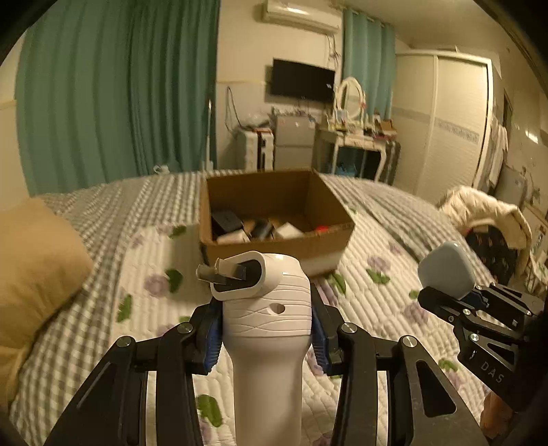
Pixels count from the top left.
From the camera's viewpoint, the closer of the white plug at <267, 309> and the quilt at <373, 302> is the white plug.
From the camera's viewpoint, the closer of the spot at pixel <186, 71> and the box at <274, 220> is the box at <274, 220>.
From the camera's viewpoint, the closer of the spot at pixel <424, 192> and the spot at pixel <112, 266> is the spot at pixel <112, 266>.
From the camera's viewpoint, the closer of the spot at pixel <201, 389> and the spot at pixel <413, 268> is the spot at pixel <201, 389>.
From the viewpoint of this photo, the spot at pixel <358, 149> is 229.6 centimetres away.
The quilt at <373, 302> lies at a distance from the box at <274, 220> of about 26.0 centimetres.
The spot at pixel <236, 148> appears at a camera distance of 203.8 centimetres.
